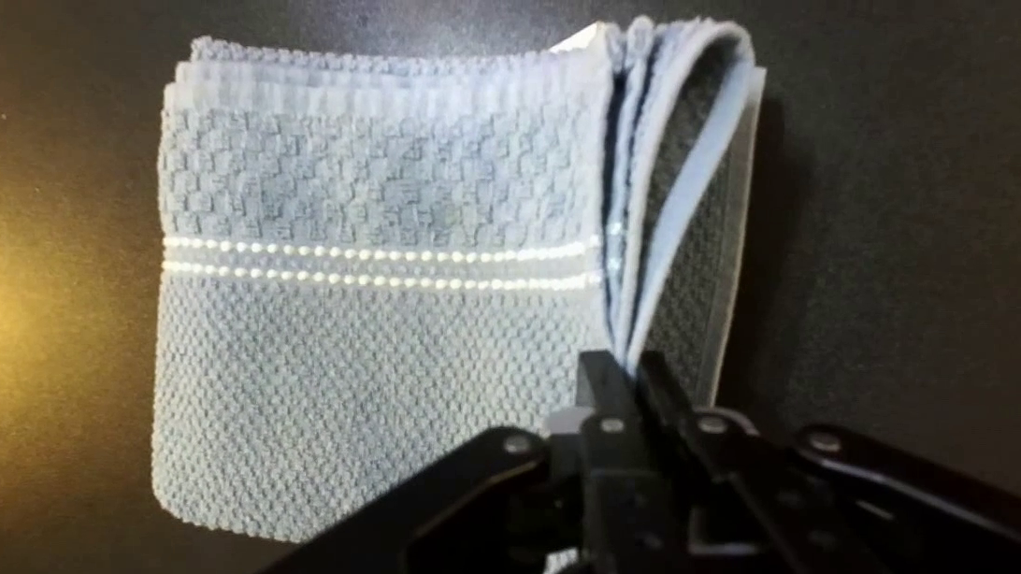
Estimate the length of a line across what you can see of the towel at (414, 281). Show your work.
Physical size ≈ 19.1 cm
Opposite edges: (161, 293), (737, 267)
Apparent size = √((737 − 161)² + (293 − 267)²) = 577 px
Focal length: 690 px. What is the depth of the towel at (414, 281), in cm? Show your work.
Distance from the camera = focal length × physical size / apparent size = 690 × 19.1 / 577 = 22.8 cm
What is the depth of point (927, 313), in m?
0.217
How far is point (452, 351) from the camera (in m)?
0.225
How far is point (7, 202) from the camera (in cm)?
32.5
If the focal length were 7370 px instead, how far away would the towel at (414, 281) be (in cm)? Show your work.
Distance from the camera = focal length × physical size / apparent size = 7370 × 19.1 / 577 = 244.0 cm
